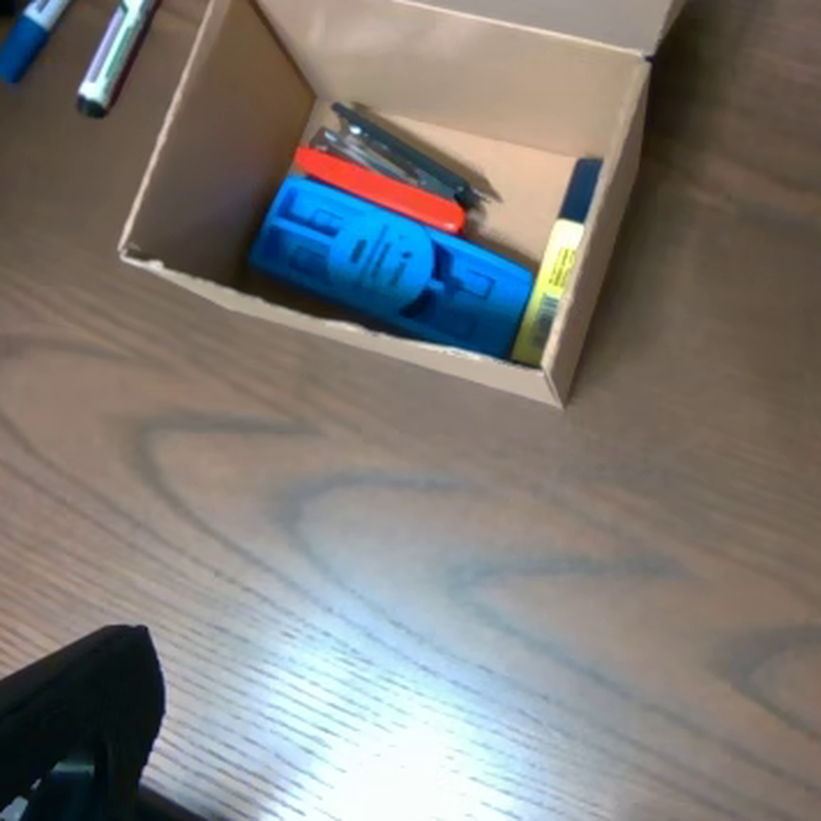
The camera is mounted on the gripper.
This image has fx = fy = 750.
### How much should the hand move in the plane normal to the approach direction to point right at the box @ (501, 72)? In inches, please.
0.1 in to the left, 2.6 in up.

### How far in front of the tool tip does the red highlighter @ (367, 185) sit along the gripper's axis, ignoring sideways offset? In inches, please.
12.7 in.

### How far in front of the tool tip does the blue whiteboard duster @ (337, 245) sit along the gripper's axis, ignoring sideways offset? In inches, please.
11.9 in.

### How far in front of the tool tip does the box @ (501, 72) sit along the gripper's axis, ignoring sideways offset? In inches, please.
11.7 in.

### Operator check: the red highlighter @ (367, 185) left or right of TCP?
Left.

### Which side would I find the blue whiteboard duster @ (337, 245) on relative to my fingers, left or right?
Left.

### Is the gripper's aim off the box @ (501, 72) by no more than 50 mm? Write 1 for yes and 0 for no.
0

